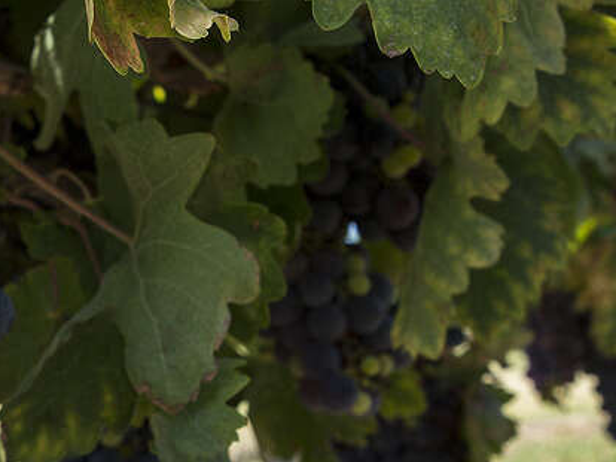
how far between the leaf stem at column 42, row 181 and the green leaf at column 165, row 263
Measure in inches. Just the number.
1.7
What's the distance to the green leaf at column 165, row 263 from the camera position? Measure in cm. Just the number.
47.1
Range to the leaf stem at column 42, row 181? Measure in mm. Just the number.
473
